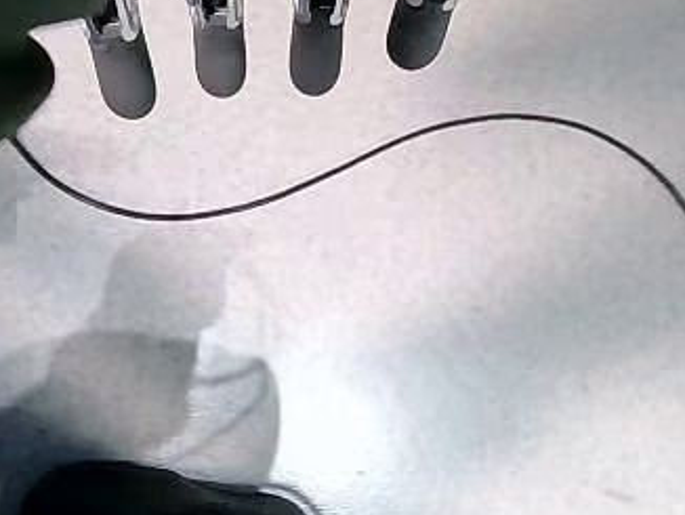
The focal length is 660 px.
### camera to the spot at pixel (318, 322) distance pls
0.530 m

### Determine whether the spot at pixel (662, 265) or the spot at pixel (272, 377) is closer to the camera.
the spot at pixel (272, 377)

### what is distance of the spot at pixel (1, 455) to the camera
0.467 m

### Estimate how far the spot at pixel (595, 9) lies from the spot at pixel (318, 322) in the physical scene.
0.380 m

